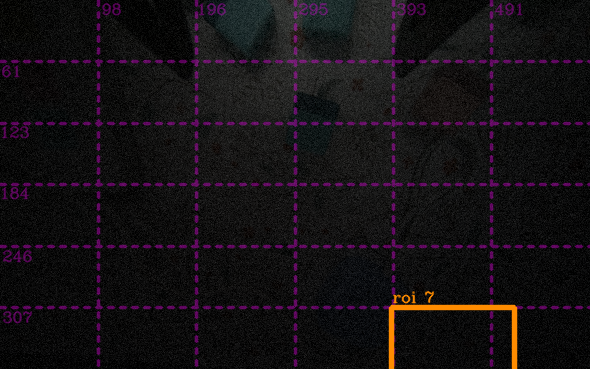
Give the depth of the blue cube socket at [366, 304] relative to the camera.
9.6 in.
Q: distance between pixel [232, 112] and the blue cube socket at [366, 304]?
9.9 in.
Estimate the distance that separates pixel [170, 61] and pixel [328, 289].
10.1 in.
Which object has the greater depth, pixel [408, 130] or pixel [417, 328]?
Pixel [417, 328].
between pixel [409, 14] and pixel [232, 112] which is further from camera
Pixel [232, 112].
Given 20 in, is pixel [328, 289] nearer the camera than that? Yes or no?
Yes.
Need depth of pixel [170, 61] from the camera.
3.1 in.
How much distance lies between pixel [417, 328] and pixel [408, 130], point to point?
10.3 in.
